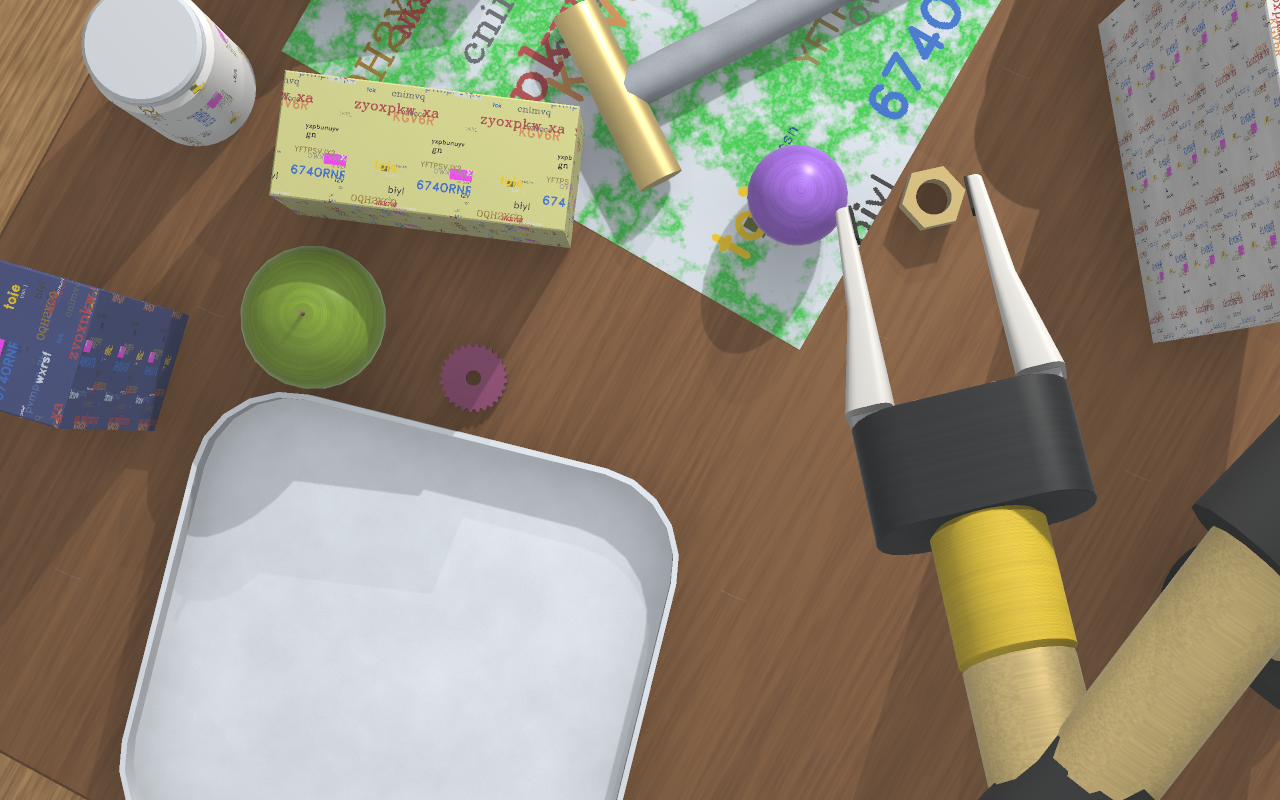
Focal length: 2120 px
the jar at column 169, row 68 camera depth: 108 cm
the gear at column 463, row 368 depth (from camera): 122 cm
the box at column 82, row 353 compared to point column 210, row 688, nearer: the box at column 82, row 353
lens-to-ball at column 796, row 194 distance: 117 cm
distance camera to point column 578, row 772: 122 cm
depth of point column 1077, row 603: 122 cm
